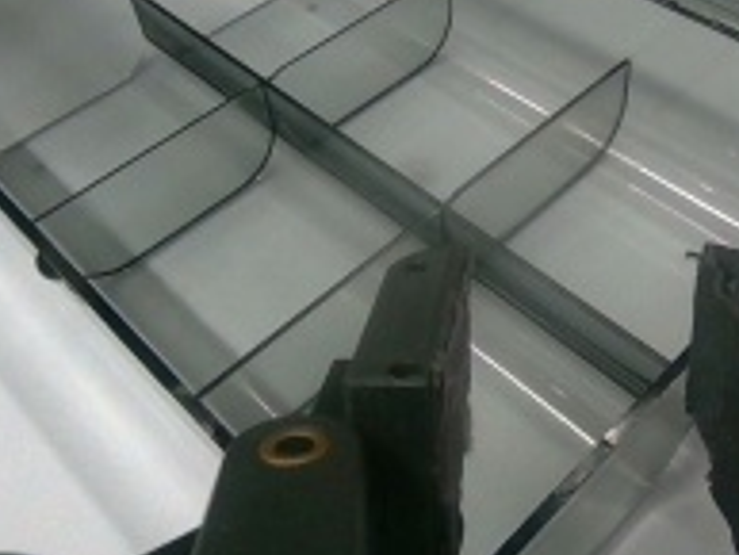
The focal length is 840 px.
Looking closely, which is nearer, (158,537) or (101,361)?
(158,537)

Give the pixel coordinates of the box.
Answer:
(457, 181)

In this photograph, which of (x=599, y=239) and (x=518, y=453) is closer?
(x=518, y=453)

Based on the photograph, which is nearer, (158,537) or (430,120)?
(158,537)

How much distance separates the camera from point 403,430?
0.075 meters

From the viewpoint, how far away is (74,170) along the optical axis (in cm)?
22.2

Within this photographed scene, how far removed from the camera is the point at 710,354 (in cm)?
9.0

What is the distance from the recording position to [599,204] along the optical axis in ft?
0.610

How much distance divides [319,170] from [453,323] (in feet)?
0.395

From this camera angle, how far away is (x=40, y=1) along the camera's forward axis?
0.214m

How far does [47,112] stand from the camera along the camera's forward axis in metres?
0.231

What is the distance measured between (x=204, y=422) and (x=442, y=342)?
4.9 cm

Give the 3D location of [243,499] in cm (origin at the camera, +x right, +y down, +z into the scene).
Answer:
(-0.9, 1.7, 6.6)

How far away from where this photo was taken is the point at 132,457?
0.170 meters

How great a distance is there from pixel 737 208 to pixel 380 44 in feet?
0.317

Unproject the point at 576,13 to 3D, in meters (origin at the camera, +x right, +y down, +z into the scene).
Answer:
(0.047, -0.061, 0.186)

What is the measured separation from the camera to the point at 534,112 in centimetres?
20.8

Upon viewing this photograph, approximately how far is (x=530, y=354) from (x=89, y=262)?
0.328 feet
